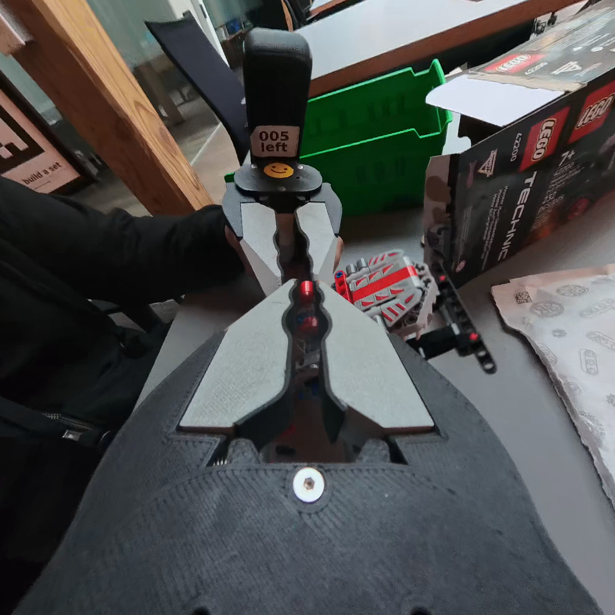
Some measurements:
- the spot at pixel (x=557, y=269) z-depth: 9.4 in.
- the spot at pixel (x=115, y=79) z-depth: 29.0 in.
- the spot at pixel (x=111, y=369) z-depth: 13.6 in.
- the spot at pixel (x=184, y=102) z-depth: 157.8 in.
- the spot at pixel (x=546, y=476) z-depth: 6.4 in.
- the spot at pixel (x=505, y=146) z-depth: 6.5 in.
